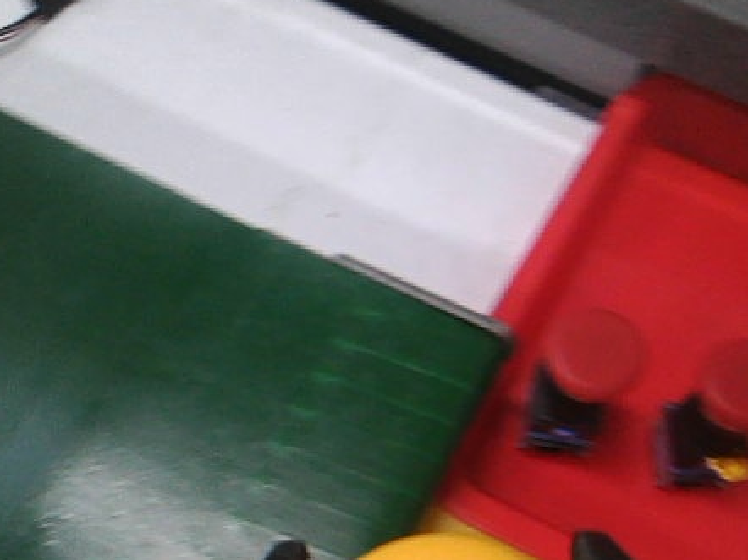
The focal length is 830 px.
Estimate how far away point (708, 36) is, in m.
0.37
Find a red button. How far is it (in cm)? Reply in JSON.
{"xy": [593, 344], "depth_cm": 31.1}
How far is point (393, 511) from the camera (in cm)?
29.0
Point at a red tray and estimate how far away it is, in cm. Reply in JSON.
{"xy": [708, 224], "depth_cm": 43.0}
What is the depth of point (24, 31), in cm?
44.3
